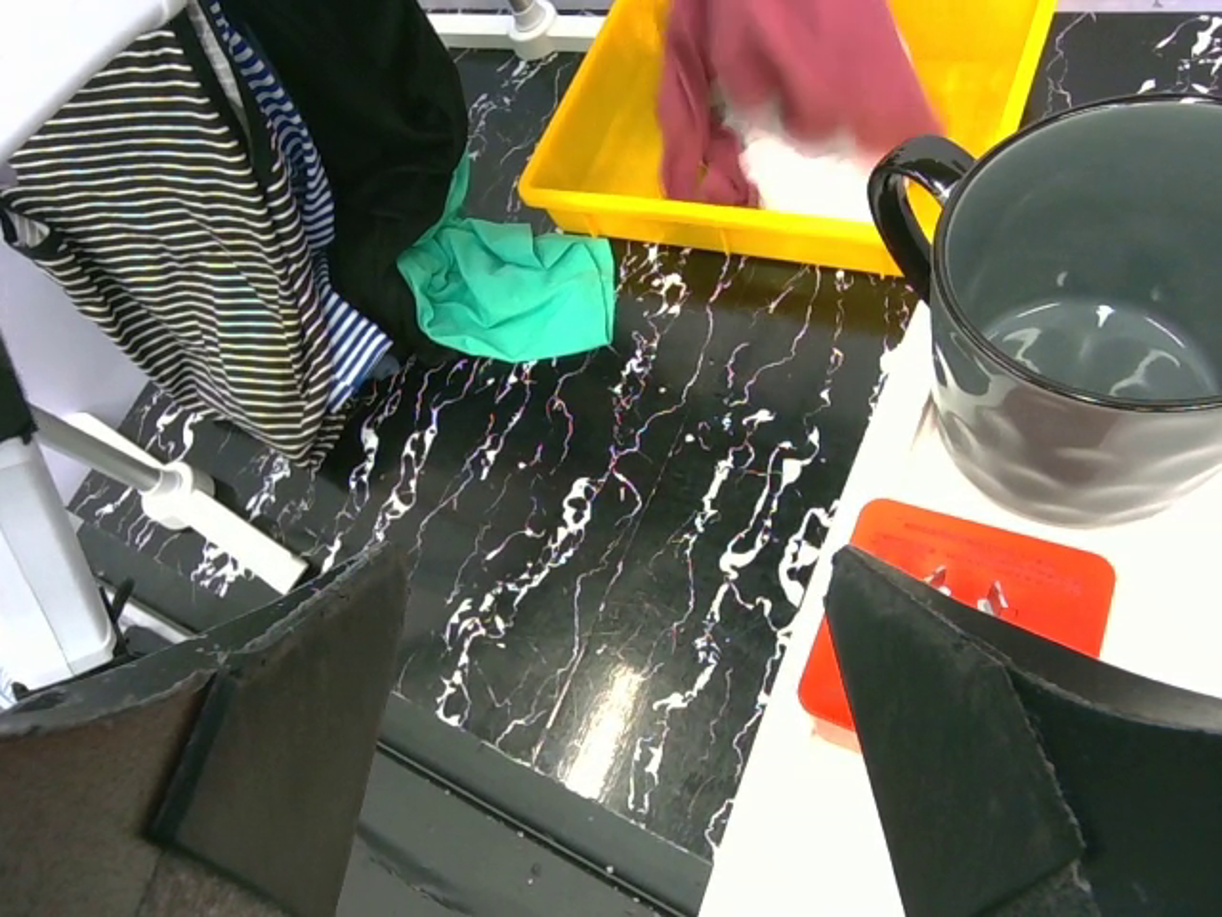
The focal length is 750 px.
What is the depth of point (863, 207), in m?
0.56
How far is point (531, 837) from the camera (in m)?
0.48
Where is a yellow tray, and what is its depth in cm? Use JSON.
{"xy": [592, 172], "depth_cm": 69.4}
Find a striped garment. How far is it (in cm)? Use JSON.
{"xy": [159, 214], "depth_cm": 54.0}
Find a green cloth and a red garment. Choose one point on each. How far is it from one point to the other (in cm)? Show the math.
Green cloth: at (506, 295), depth ≈ 64.2 cm
Red garment: at (829, 62), depth ≈ 53.6 cm
Offset across the image ≈ 28.8 cm
Depth offset = 64.2 - 53.6 = 10.6 cm
Total distance = √(offset across the image² + depth offset²) = √(28.8² + 10.6²) = 30.7 cm
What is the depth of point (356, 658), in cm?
12.3
